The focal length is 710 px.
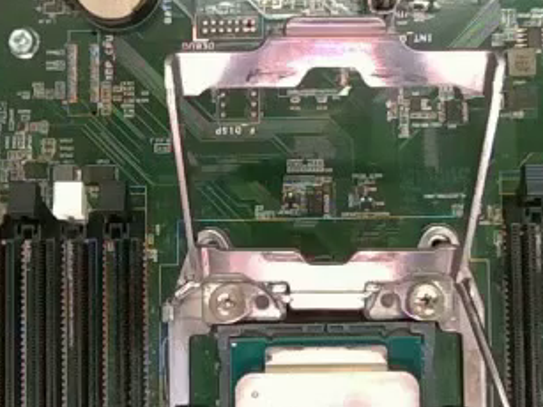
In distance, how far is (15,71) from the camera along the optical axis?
0.575 feet

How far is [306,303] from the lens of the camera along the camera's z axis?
6.52 inches

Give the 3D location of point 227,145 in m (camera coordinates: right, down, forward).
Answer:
(-0.011, -0.014, 0.173)

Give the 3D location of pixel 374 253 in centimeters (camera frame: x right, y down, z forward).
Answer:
(2.4, 1.1, 16.4)

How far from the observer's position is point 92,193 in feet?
0.55

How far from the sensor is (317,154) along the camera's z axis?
0.564 feet

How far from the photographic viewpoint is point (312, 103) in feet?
0.56

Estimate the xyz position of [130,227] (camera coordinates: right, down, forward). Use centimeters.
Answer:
(-3.4, 0.6, 17.0)

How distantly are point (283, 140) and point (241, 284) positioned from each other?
0.118 ft

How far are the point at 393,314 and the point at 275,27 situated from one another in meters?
0.07

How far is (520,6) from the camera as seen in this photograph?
170 mm

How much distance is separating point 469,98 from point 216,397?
0.10 m

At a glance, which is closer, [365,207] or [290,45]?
[290,45]

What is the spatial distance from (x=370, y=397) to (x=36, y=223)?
3.37 inches

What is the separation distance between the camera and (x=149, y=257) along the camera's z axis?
0.569ft

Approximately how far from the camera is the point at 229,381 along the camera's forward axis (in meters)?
0.17

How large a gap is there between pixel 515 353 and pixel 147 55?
0.377 feet

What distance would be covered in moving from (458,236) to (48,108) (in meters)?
0.11

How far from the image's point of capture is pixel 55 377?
17.3 cm

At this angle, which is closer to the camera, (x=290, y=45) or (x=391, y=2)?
(x=290, y=45)
